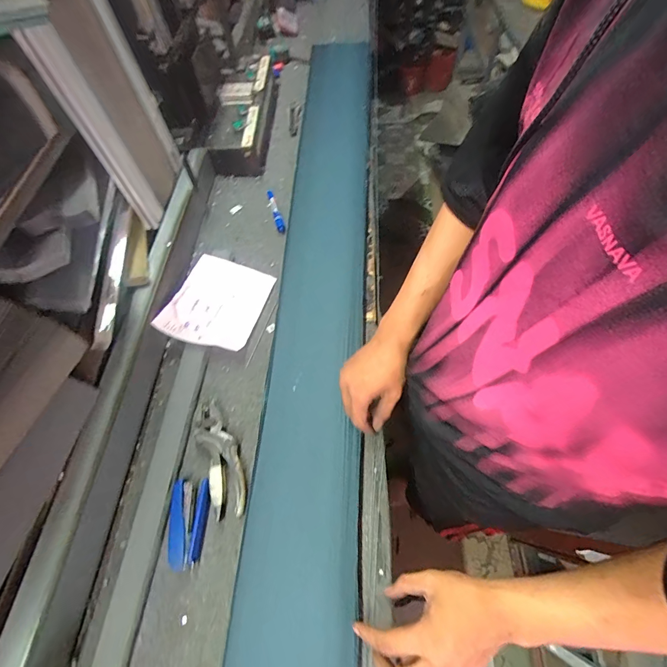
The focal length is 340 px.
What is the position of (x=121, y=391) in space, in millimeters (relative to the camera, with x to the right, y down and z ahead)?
(-332, 91, 536)

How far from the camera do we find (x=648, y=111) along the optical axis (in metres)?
0.176

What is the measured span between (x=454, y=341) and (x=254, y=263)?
1.621 feet

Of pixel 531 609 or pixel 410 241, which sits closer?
pixel 531 609

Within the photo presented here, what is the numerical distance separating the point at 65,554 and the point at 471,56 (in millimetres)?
2230

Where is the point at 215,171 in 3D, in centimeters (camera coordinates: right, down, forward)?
(-28.2, -38.7, 81.6)

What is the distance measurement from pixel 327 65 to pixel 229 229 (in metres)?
0.761

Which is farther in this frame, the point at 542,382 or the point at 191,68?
the point at 191,68

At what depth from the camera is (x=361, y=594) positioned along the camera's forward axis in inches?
17.56

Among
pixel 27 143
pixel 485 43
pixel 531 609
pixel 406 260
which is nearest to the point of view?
pixel 531 609

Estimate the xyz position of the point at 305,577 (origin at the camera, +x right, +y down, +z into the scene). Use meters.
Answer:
(-0.038, 0.326, 0.457)

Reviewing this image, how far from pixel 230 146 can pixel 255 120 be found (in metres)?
0.120

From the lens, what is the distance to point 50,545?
422 mm

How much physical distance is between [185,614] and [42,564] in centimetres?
18.2

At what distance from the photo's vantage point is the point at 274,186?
0.852 metres

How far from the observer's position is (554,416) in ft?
0.774

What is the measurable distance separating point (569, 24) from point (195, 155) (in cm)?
75.1

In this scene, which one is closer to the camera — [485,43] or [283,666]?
[283,666]

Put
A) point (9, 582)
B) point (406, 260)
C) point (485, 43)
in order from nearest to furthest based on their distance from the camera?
point (9, 582) < point (485, 43) < point (406, 260)

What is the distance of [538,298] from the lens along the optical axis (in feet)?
0.811

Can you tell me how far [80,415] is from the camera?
48.8 centimetres

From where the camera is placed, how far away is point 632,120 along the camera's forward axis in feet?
0.598

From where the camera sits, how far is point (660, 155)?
17.0 centimetres
